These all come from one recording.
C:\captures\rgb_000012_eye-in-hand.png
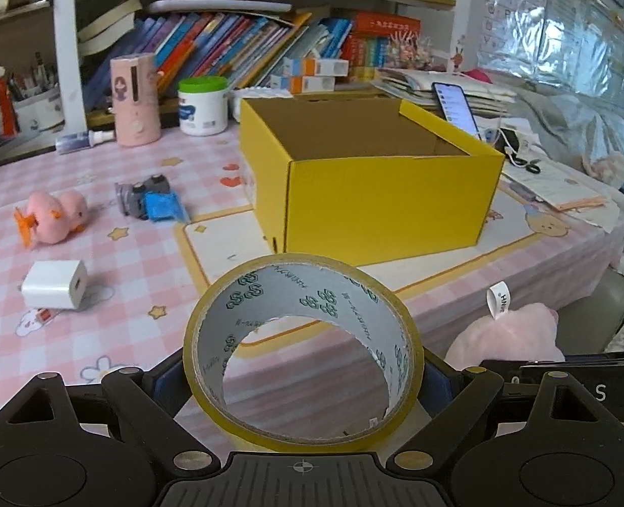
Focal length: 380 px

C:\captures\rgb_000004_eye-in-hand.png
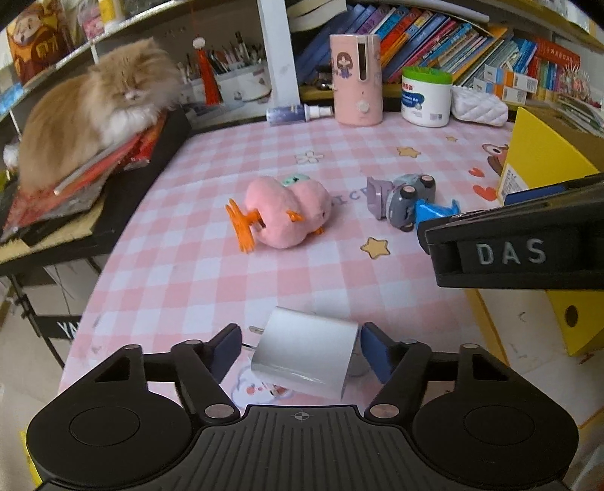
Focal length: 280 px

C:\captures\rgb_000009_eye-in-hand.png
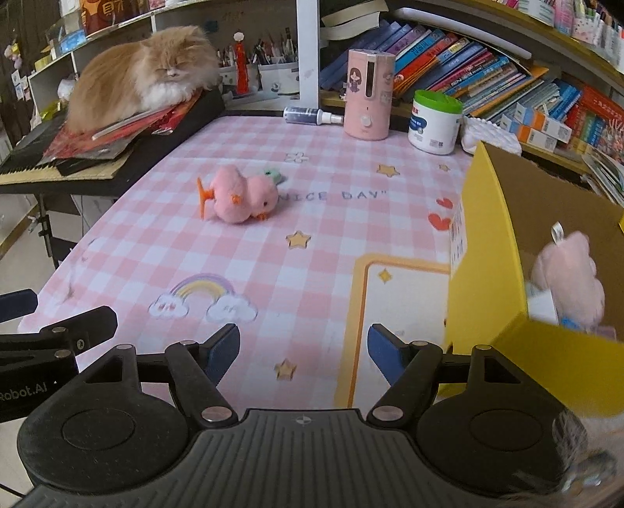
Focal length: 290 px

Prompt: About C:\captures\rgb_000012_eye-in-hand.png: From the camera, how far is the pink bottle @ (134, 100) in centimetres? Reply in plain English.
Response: 54.9 cm.

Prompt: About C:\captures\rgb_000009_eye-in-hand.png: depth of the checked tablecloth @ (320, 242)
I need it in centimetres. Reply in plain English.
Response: Roughly 30.2 cm from the viewpoint.

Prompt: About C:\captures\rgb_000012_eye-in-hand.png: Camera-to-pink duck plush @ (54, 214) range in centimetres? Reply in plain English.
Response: The pink duck plush @ (54, 214) sits about 33.5 cm away.

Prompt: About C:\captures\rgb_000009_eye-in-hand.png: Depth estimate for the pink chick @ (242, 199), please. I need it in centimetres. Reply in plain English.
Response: Roughly 29.5 cm from the viewpoint.

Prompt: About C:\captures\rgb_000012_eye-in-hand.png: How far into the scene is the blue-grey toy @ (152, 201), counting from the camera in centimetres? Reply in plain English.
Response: About 39.4 cm.

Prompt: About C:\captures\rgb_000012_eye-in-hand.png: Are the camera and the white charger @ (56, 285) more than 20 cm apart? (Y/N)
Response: Y

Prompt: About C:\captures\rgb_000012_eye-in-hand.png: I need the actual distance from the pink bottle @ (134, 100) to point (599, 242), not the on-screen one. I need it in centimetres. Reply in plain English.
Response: Just about 82.2 cm.

